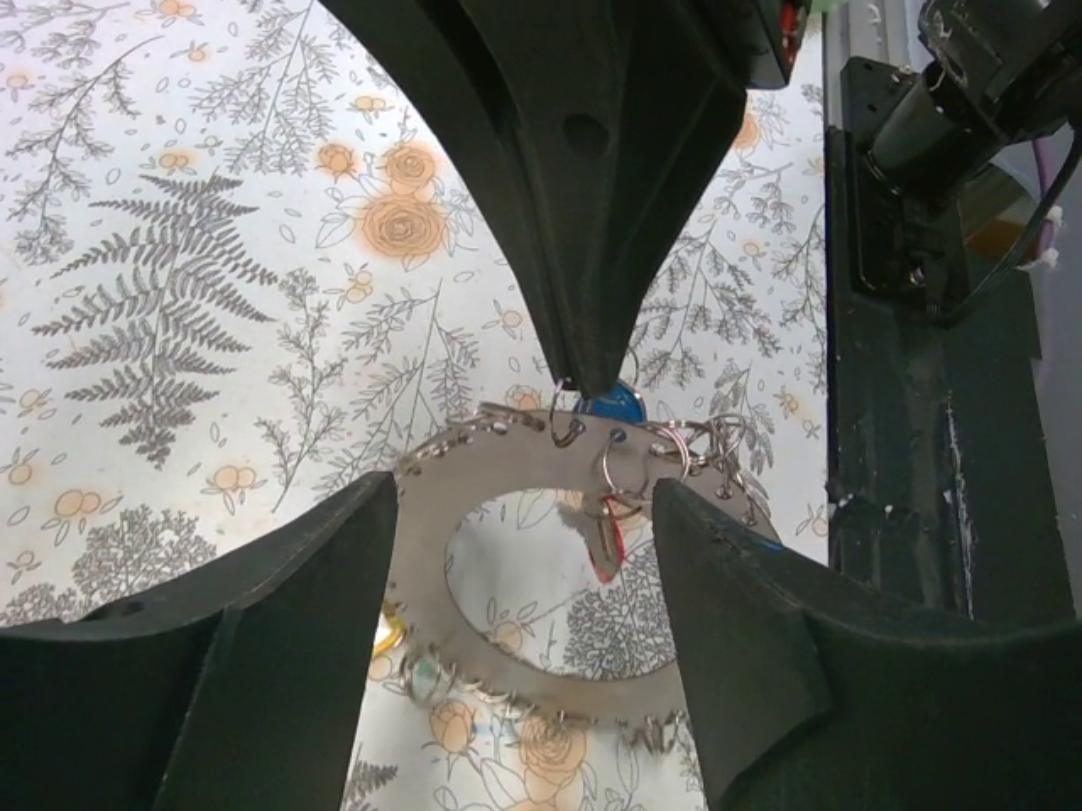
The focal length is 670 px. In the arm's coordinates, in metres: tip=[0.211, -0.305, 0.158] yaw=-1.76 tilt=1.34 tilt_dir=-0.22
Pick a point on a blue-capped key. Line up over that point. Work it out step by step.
Blue-capped key: pixel (621, 404)
Where the gripper would land: (472, 604)
Error right in the picture ≈ 0.030 m
Error up in the picture ≈ 0.032 m
Picture right, in the arm's axes = (cos(yaw), sin(yaw)) = (cos(-1.76), sin(-1.76)) = (-0.188, -0.982)
Picture up, in the arm's axes = (-sin(yaw), cos(yaw)) = (0.982, -0.188)
Move = error right × picture right + error up × picture up = 0.030 × (-0.188, -0.982) + 0.032 × (0.982, -0.188) = (0.026, -0.035) m
New position = tip + move = (0.211, -0.305) + (0.026, -0.035) = (0.237, -0.340) m
Length of the move = √(0.026² + (-0.035)²) = 0.044 m
Lined up to begin with (within 0.02 m)? 0.044 ≥ 0.02, so no
